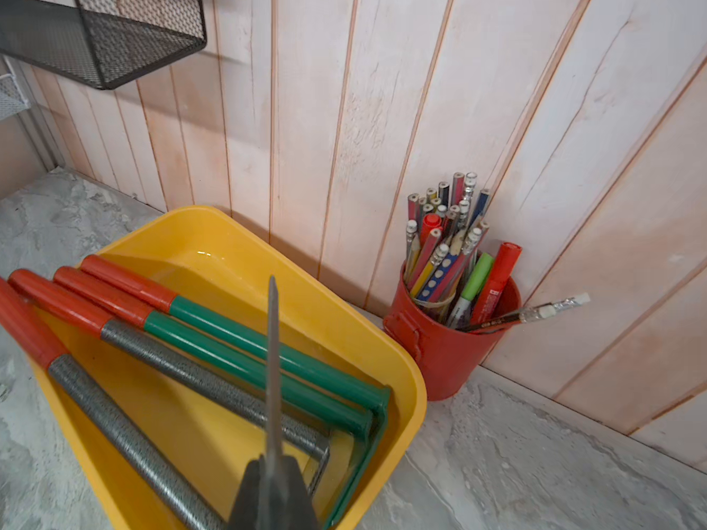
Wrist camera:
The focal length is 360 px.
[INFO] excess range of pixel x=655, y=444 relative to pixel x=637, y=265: 0.072 m.
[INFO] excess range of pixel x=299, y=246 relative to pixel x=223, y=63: 0.105 m.
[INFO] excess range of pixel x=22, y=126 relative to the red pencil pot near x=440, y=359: 0.173 m.
